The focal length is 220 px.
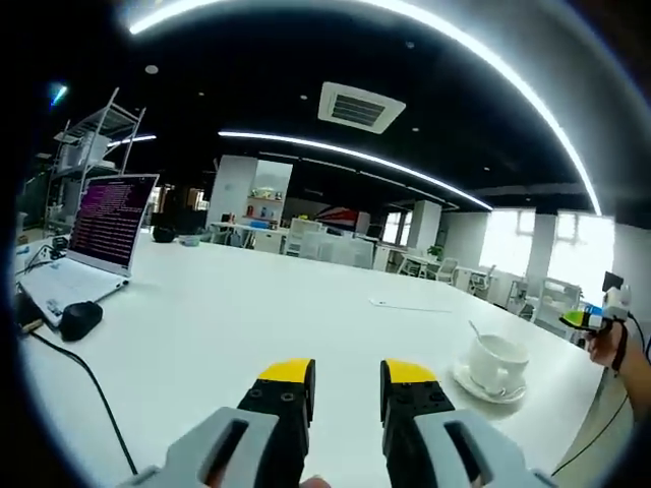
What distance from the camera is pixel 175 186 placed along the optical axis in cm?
374.1

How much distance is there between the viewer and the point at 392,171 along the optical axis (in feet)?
15.117

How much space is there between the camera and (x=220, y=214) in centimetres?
465.2

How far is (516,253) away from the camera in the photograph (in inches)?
153.26

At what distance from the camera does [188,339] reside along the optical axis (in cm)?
23.2

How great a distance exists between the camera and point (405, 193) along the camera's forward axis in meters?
5.561

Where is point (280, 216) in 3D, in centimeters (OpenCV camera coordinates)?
(-116.8, -91.0, 388.9)

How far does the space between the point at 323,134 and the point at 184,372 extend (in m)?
3.868

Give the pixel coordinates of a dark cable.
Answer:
[102, 394]

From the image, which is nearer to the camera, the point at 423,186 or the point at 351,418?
the point at 351,418

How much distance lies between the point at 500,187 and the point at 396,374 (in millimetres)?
4977

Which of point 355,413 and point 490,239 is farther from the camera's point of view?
point 490,239

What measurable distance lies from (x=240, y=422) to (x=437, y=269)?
14.107ft

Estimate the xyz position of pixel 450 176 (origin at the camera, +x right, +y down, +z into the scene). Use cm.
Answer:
(225.4, -182.8, 380.7)

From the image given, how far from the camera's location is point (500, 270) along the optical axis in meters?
4.289

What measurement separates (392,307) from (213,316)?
0.457 meters

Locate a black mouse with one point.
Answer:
(79, 319)

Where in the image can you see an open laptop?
[107, 226]

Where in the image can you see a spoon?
(475, 329)

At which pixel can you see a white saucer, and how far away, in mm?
(470, 383), 239 mm

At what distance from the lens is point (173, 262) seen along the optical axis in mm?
527

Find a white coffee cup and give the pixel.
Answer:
(500, 358)

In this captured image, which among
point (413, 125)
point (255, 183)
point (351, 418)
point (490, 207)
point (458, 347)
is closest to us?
point (351, 418)
